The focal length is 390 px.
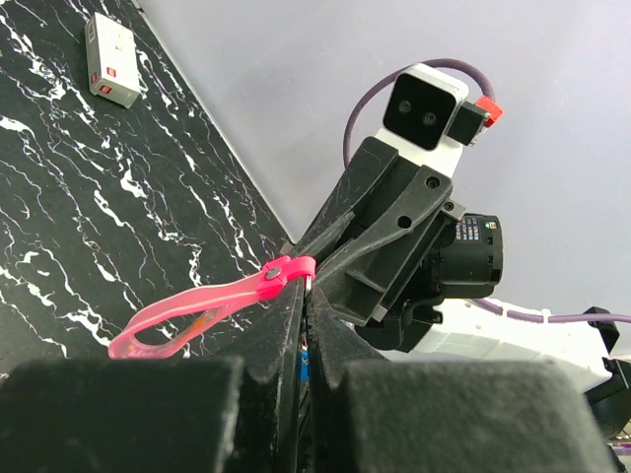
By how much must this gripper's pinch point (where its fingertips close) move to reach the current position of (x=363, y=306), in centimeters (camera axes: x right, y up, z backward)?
(3.2, -1.9, -6.4)

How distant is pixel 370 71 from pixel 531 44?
22.8 centimetres

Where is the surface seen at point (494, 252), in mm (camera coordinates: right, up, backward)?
(140, -10, -289)

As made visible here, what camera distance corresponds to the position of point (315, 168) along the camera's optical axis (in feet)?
2.37

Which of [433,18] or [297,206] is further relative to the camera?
[297,206]

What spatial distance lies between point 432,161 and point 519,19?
0.43 metres

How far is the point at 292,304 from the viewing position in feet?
0.37

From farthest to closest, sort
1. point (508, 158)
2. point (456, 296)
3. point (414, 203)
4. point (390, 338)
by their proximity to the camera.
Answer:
point (508, 158)
point (390, 338)
point (456, 296)
point (414, 203)

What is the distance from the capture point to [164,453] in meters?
0.03

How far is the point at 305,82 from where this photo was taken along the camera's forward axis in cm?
65.7

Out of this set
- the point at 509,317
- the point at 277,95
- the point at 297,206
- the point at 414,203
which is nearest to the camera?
the point at 414,203

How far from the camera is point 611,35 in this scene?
0.50 m

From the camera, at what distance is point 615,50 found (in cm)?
50.4

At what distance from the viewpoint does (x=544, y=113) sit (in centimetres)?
56.2

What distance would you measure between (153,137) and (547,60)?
1.886ft

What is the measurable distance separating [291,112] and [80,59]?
32.7cm

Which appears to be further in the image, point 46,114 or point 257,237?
point 257,237

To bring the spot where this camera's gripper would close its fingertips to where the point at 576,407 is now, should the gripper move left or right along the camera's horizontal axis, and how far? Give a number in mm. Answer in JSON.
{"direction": "right", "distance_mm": 24}

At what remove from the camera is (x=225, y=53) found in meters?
0.68

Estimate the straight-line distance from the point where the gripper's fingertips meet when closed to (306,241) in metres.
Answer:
0.04

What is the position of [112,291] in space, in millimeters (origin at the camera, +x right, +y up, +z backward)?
(-225, -60, -441)

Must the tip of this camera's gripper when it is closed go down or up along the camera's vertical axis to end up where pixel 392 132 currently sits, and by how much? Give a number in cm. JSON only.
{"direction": "up", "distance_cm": 9.0}

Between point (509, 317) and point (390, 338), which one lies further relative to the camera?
point (509, 317)

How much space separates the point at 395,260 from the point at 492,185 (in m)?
0.50

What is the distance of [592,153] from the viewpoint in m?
0.56

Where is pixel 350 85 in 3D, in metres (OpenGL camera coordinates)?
(0.069, 0.253, -0.635)

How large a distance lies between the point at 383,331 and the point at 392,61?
446 millimetres
